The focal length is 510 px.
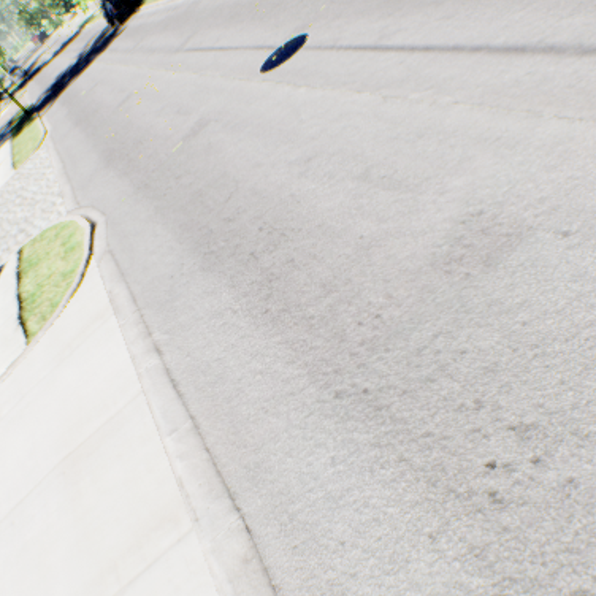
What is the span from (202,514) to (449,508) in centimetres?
201

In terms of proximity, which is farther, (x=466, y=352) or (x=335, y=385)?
(x=335, y=385)

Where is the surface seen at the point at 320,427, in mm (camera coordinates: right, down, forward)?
(175, 1045, 3951)

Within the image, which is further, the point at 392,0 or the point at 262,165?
the point at 392,0

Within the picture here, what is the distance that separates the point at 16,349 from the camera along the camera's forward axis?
27.5 ft

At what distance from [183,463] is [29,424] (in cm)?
330

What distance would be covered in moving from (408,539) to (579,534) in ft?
3.00

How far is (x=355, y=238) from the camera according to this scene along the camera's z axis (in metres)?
5.38

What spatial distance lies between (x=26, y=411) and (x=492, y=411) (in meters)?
6.24

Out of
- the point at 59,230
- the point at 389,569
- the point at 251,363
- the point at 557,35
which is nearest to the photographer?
the point at 389,569

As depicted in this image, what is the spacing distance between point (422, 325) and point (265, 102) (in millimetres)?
6769

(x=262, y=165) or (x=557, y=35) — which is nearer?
(x=557, y=35)

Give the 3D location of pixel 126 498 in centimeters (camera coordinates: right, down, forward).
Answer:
(-164, 192, 451)

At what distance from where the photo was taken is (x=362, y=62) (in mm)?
8290

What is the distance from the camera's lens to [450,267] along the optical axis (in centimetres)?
441

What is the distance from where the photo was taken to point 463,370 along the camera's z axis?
3647 mm

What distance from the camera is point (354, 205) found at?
5807 mm

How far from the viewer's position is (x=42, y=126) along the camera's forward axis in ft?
83.3

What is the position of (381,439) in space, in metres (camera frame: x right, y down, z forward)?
(0.59, 1.04, 3.59)

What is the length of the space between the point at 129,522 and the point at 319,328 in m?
2.48

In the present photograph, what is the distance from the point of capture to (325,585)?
3052 millimetres

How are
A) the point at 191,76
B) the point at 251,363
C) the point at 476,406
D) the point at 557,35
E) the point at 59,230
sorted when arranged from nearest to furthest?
1. the point at 476,406
2. the point at 251,363
3. the point at 557,35
4. the point at 59,230
5. the point at 191,76

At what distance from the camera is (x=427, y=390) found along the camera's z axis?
368 centimetres
